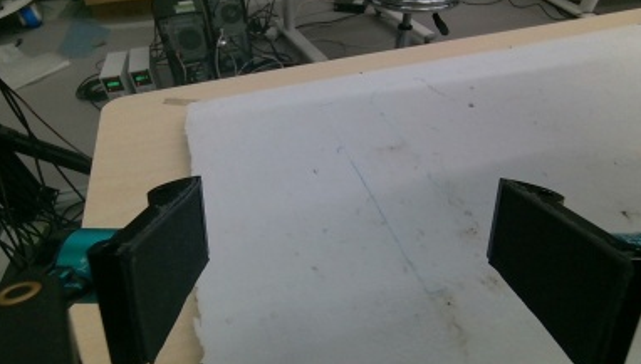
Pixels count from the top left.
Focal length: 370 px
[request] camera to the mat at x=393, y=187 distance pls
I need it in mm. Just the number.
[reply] 292
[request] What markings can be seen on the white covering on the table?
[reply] It has a thin blue line and scattered brownish stains and specks.
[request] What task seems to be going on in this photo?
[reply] No clear task is under way; the open gripper is just held over a table with nothing between its jaws.
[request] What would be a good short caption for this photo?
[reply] Open black gripper above an empty, white-covered table
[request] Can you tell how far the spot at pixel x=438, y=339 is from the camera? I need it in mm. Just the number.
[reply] 210
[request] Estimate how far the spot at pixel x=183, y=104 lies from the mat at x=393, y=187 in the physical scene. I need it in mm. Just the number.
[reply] 256
